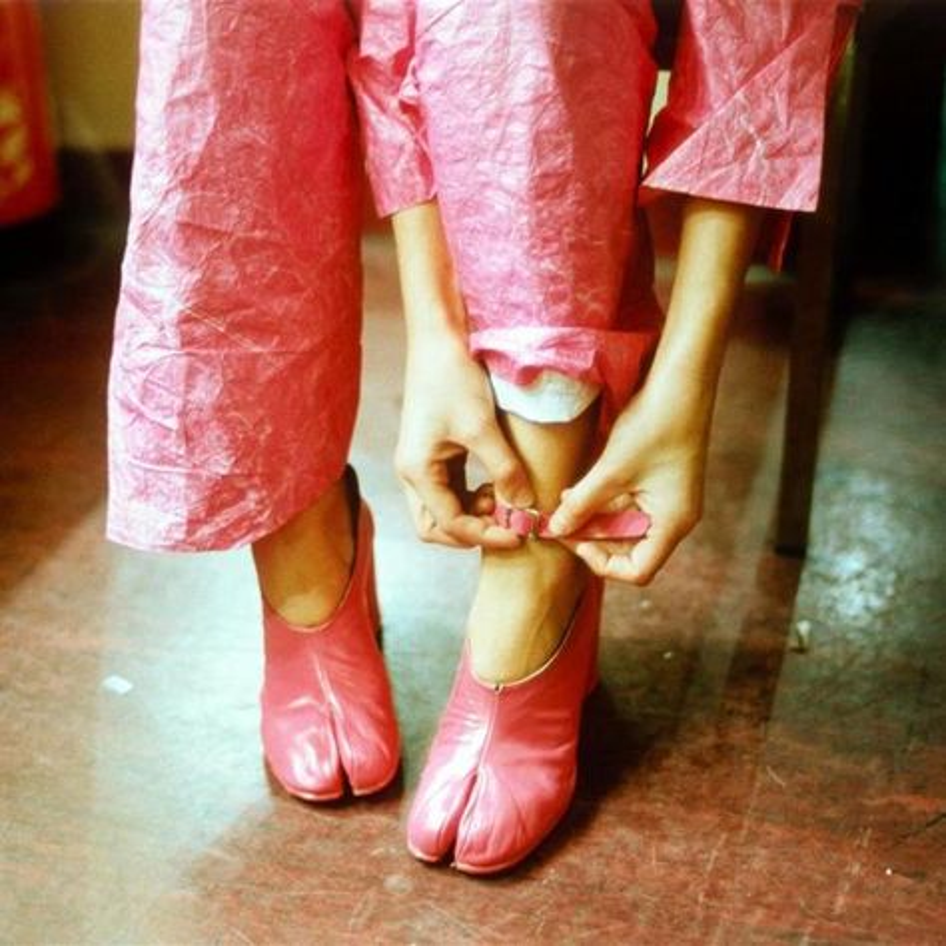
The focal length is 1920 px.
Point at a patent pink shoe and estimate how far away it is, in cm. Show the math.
Position in the image: (330, 693)
Opposite edges: (322, 797), (358, 501)
Size in pixels = √((358 - 322)² + (797 - 501)²) = 298 px
Physical size ≈ 18.1 cm
Distance = focal length · physical size / size in pixels = 1920 · 18.1 / 298 = 116.6 cm
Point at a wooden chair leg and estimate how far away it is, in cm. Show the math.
Position in the image: (811, 336)
Opposite edges: (787, 551), (851, 52)
Size in pixels = √((851 - 787)² + (551 - 52)²) = 503 px
Physical size ≈ 35.5 cm
Distance = focal length · physical size / size in pixels = 1920 · 35.5 / 503 = 135.5 cm
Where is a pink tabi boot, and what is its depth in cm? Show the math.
Position in the image: (511, 735)
Opposite edges: (456, 867), (607, 515)
Size in pixels = √((607 - 456)² + (867 - 515)²) = 383 px
Physical size ≈ 22.4 cm
Distance = focal length · physical size / size in pixels = 1920 · 22.4 / 383 = 112.3 cm
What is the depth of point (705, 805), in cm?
114.4
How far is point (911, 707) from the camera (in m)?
1.23
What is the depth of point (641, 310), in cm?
111.0
